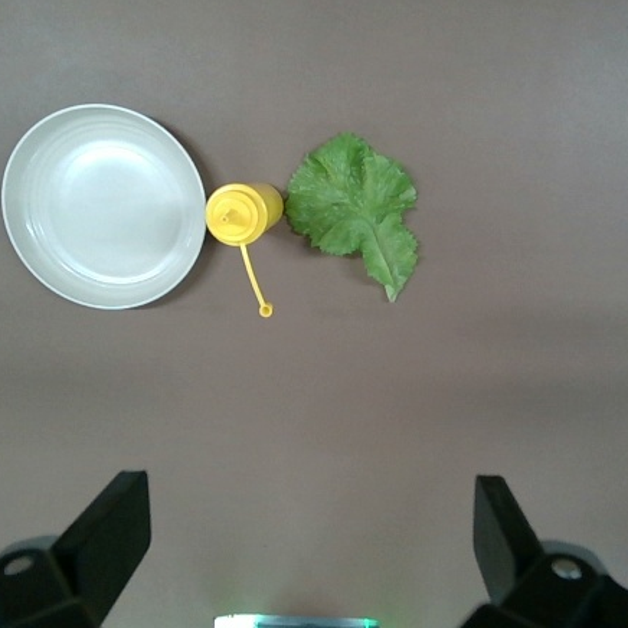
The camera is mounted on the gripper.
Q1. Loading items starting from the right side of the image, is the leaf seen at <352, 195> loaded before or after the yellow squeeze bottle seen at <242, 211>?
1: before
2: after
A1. 1

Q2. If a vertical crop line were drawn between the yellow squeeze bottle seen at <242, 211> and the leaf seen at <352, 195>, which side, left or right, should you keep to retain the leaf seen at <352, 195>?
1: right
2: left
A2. 1

